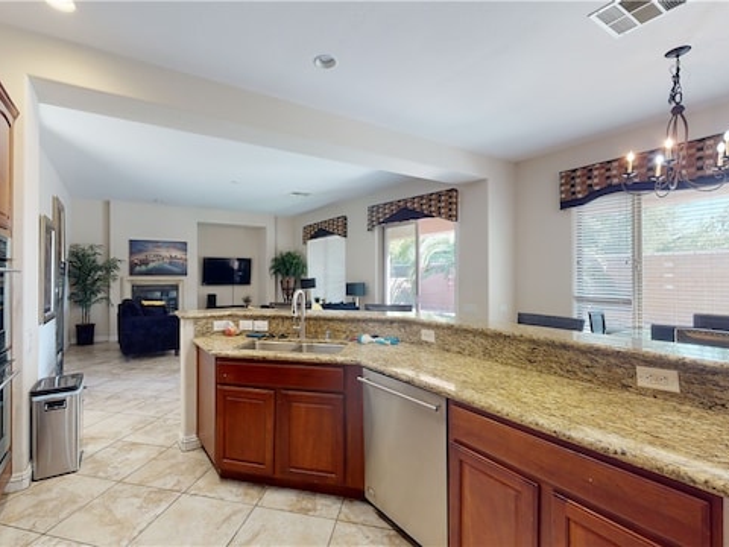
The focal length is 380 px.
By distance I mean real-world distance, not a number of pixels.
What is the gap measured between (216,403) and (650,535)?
217 cm

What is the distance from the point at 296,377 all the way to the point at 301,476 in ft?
2.01

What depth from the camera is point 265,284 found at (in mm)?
9641

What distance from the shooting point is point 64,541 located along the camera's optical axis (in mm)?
1768

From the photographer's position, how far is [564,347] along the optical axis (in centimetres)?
183

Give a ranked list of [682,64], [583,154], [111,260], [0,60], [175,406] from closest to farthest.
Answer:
[0,60]
[682,64]
[175,406]
[583,154]
[111,260]

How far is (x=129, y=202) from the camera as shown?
749cm

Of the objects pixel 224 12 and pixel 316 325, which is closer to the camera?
pixel 224 12

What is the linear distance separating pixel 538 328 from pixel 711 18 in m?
2.09

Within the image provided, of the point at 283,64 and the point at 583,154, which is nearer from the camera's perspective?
the point at 283,64

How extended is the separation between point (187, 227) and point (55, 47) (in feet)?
21.0

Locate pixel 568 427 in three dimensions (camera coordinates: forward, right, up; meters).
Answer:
(1.26, 0.63, -0.48)

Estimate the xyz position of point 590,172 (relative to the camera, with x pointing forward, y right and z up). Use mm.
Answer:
(4444, 2448, 1116)

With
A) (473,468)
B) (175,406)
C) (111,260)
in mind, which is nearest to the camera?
(473,468)

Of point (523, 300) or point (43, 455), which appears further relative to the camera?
point (523, 300)

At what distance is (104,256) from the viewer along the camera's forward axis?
731 cm

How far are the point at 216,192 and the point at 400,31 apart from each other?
5306 millimetres

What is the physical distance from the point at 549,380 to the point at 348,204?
627 cm

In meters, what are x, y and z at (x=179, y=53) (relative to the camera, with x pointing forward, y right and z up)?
(2.43, -1.25, 1.48)

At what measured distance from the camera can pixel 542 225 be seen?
4930 millimetres

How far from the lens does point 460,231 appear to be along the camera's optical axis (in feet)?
17.4

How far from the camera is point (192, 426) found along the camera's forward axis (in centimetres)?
284

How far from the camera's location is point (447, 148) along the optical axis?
447 cm
